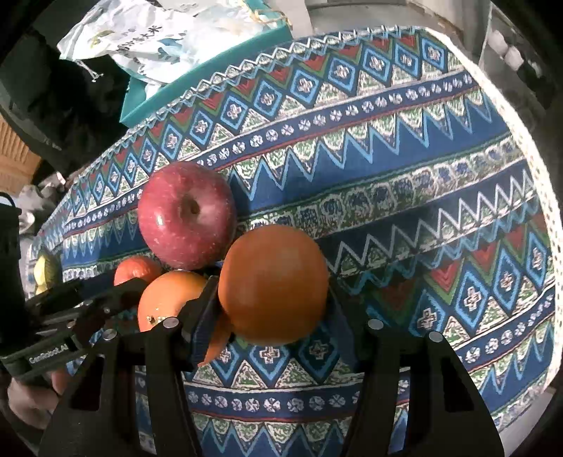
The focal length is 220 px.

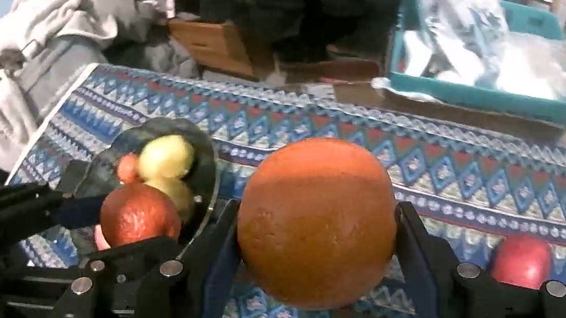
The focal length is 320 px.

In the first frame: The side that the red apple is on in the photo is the left.
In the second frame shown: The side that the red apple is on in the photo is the right.
